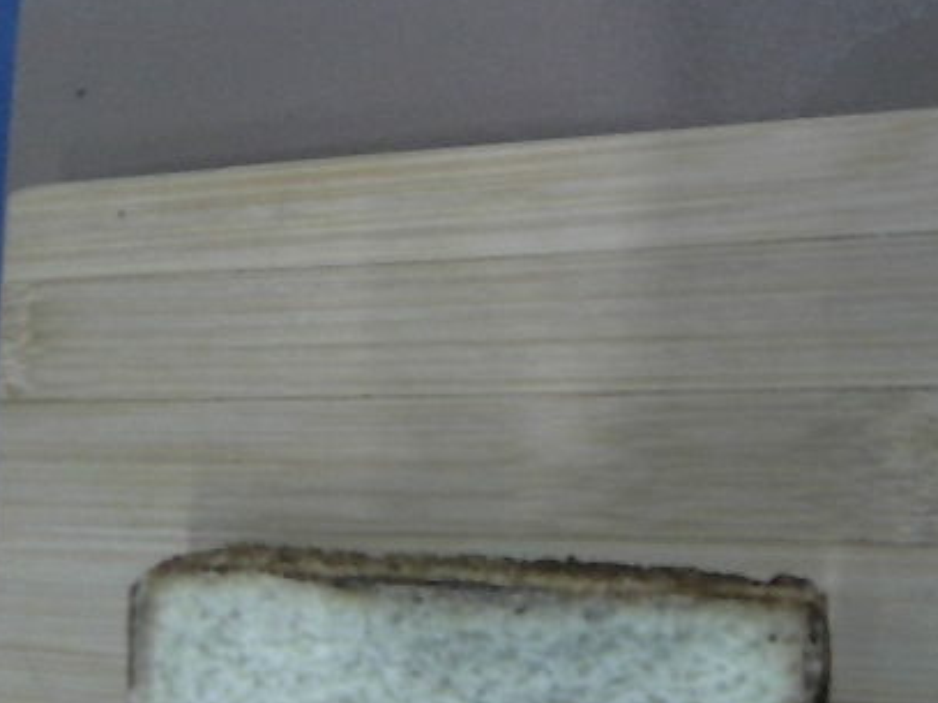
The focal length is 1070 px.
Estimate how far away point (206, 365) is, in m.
0.20
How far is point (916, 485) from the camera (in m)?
0.16
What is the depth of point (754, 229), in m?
0.17
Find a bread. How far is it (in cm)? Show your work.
Position in the image: (321, 674)
Endpoints: (130, 673), (826, 673)
Size in the image = 826 - 130 = 696 px
True size ≈ 11.2 cm
Depth = focal length * true size / size in the image = 1070 * 11.2 / 696 = 17.2 cm
